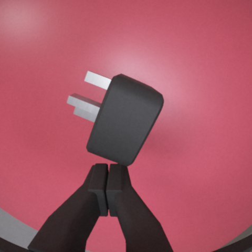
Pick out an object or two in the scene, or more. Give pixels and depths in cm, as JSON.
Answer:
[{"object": "plug", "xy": [118, 116], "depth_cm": 5.8}]

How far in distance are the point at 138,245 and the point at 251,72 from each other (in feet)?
0.464

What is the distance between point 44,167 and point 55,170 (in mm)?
13

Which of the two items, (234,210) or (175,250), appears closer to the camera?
(234,210)

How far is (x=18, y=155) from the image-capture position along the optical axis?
12.0cm

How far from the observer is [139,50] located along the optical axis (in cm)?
8.7

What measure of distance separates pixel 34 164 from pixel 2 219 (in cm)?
44.0

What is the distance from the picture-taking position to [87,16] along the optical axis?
77mm

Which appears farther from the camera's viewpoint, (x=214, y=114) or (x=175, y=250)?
(x=175, y=250)

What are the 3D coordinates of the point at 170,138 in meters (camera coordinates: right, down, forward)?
(0.034, 0.009, 0.109)

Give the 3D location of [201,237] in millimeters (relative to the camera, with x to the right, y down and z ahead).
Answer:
(130, 192, 179)

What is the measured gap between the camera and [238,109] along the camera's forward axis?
99 mm

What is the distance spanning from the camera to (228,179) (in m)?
0.128

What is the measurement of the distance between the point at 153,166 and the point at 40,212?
6.74 inches

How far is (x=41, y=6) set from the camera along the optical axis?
72 mm

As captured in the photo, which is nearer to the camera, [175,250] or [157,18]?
[157,18]

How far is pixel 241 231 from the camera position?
0.195m

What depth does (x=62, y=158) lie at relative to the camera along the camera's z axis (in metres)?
0.118
